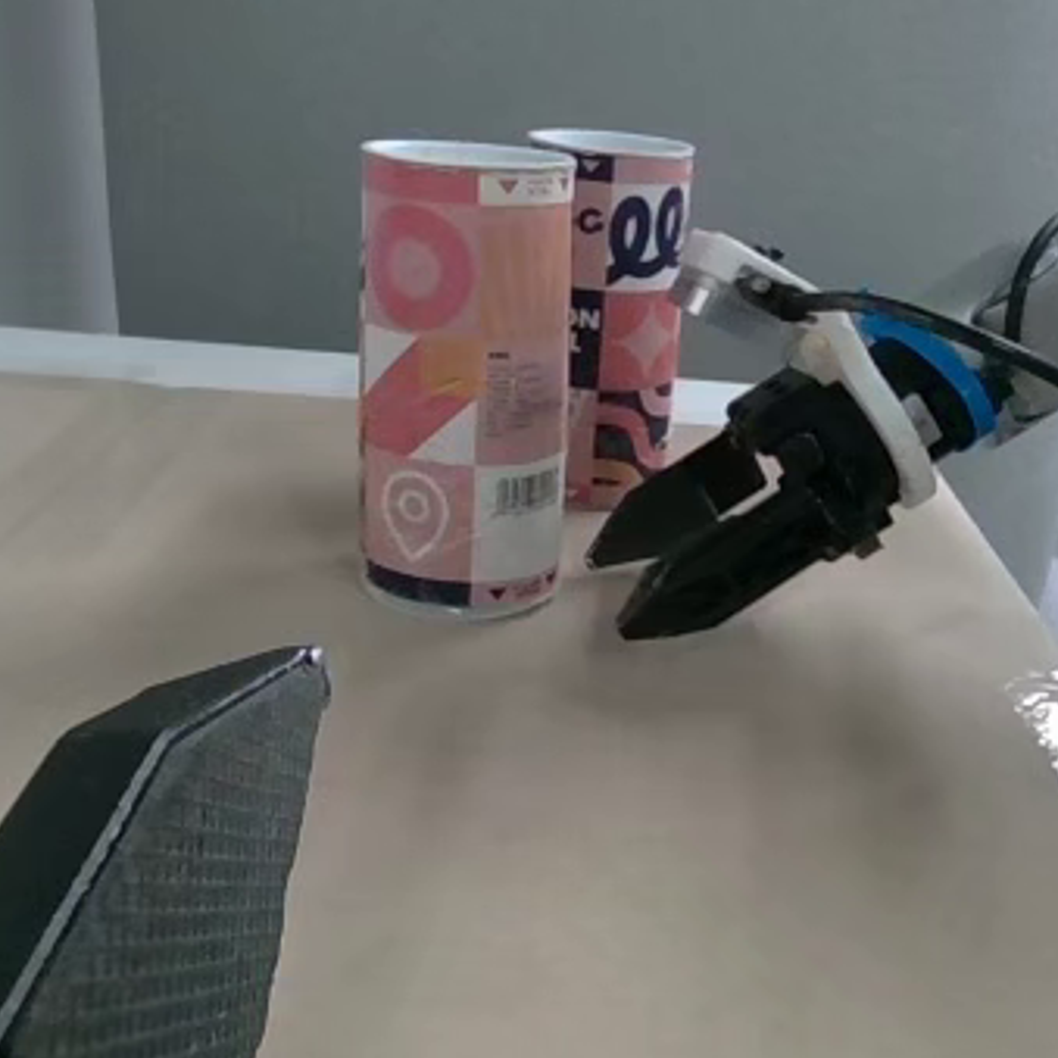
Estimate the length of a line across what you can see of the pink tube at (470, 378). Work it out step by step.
Real size: about 6.7 cm
Edge pixels: (359, 377), (565, 380)
Size in pixels = sqrt((565 - 359)^2 + (380 - 377)^2) = 206 px
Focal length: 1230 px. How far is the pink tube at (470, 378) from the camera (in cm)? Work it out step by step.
Depth = focal length * real size / size in pixels = 1230 * 6.7 / 206 = 40.0 cm
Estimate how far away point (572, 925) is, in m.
0.281
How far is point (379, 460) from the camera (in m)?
0.404
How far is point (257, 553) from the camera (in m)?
0.439
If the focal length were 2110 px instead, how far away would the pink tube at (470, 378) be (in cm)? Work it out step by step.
Depth = focal length * real size / size in pixels = 2110 * 6.7 / 206 = 68.6 cm
